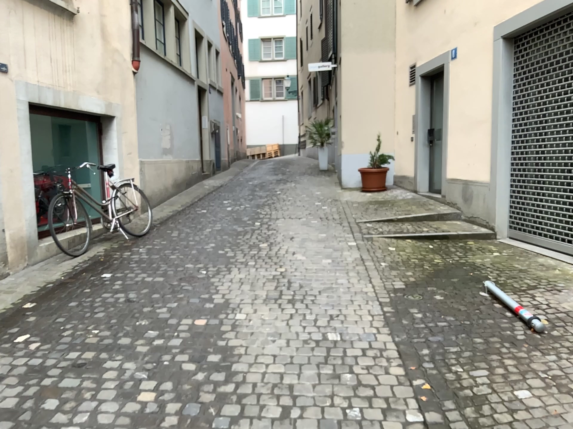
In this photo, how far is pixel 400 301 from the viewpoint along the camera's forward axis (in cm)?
372

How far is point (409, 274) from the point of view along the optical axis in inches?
173

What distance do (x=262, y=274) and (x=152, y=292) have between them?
39.2 inches

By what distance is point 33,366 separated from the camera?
111 inches

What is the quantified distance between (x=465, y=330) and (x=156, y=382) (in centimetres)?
196

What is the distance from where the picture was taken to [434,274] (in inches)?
173

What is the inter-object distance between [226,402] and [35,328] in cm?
169

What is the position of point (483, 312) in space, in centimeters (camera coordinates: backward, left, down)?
(-341, -144, 70)

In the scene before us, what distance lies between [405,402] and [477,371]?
51cm

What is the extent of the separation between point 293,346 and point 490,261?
8.89 feet

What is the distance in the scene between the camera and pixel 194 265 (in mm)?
4738

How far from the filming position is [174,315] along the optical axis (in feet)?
11.6

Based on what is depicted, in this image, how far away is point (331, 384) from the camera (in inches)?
102

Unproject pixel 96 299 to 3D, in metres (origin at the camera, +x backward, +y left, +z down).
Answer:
(-3.87, 1.50, 0.69)

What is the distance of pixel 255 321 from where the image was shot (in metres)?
3.40

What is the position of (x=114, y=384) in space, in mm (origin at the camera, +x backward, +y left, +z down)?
(-2594, 908, 920)

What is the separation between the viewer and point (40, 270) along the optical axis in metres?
4.71
